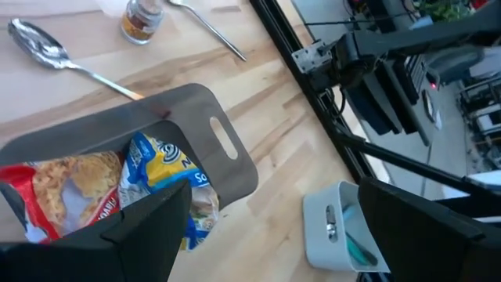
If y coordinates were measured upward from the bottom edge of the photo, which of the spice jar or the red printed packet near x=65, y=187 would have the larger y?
the spice jar
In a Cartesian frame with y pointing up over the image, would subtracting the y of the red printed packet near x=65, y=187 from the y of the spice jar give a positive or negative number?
positive
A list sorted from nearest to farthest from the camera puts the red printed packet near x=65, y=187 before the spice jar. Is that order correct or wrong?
correct
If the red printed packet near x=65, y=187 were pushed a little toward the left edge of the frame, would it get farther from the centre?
yes
